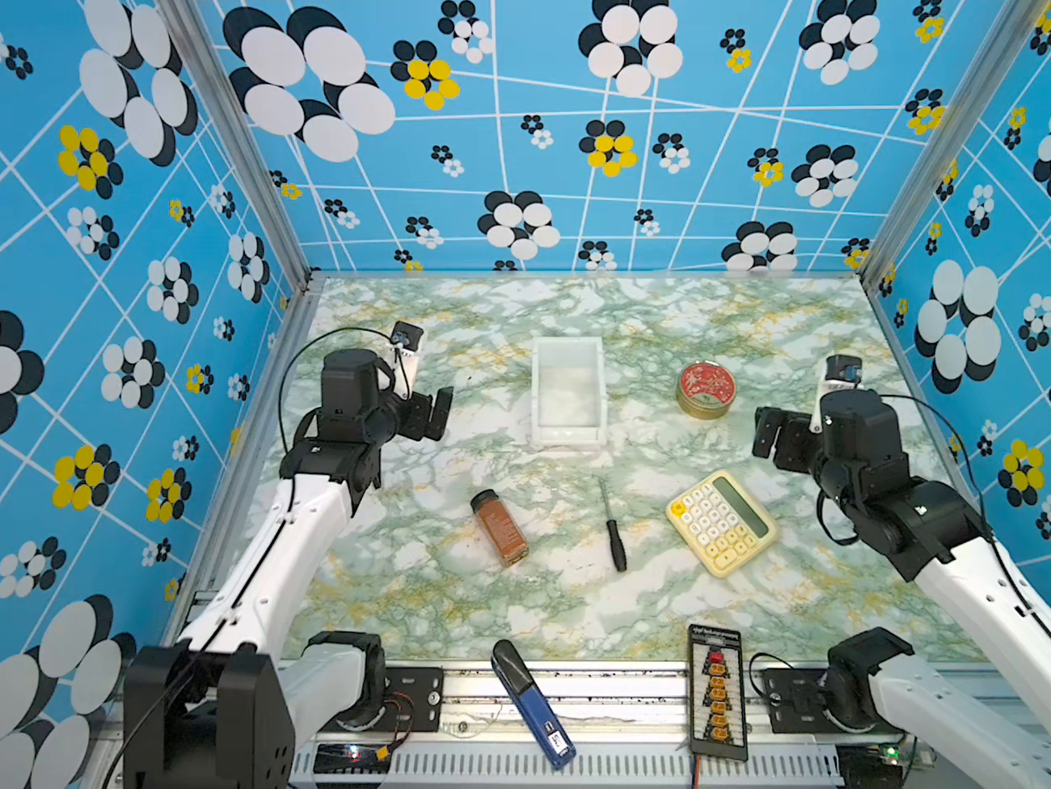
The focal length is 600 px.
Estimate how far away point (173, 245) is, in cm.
86.9
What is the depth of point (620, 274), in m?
1.26
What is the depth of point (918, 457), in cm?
96.4
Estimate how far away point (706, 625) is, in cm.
80.1
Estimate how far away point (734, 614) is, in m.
0.82
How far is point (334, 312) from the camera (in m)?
1.17
